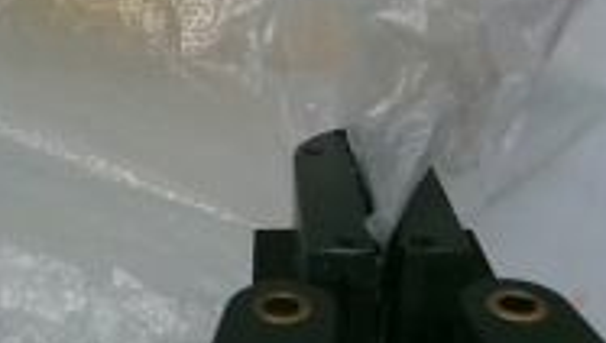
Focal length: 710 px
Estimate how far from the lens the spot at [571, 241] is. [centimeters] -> 25.3 cm, roughly.
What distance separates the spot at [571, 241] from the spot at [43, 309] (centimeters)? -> Approximately 17.7 cm.
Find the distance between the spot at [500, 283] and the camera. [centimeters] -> 7.3 cm from the camera.
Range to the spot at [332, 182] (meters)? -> I'd estimate 0.095 m.
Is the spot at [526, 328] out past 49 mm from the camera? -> yes
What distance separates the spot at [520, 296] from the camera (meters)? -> Estimated at 0.071 m.
